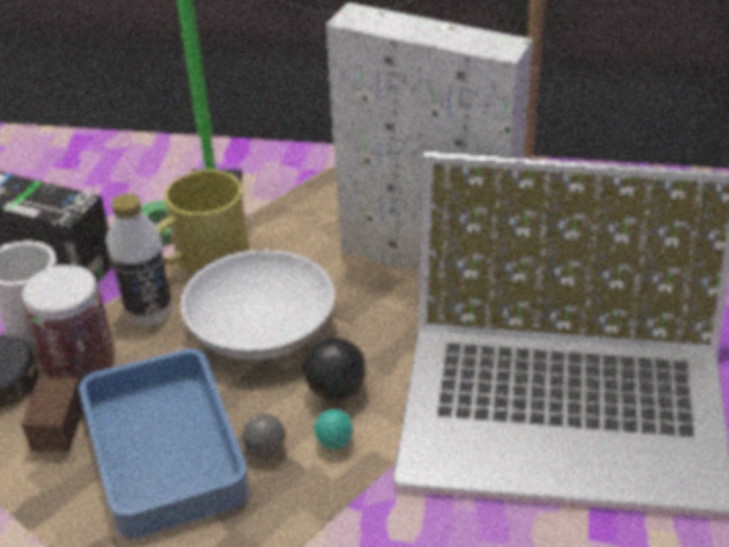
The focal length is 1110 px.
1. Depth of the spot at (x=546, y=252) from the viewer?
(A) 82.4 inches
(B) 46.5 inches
(B) 46.5 inches
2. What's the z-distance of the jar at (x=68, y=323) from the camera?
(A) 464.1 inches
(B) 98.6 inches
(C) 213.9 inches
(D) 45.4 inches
(D) 45.4 inches
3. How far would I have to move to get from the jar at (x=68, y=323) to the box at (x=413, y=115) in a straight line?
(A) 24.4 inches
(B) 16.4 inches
(B) 16.4 inches
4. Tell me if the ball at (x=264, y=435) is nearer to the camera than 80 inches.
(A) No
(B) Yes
(B) Yes
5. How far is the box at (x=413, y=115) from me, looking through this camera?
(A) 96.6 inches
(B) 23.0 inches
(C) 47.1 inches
(C) 47.1 inches
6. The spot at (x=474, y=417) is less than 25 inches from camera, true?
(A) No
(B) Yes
(A) No
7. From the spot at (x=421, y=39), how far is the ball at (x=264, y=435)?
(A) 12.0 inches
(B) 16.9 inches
(B) 16.9 inches
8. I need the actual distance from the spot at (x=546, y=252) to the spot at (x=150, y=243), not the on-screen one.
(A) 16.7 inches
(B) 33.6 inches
(A) 16.7 inches
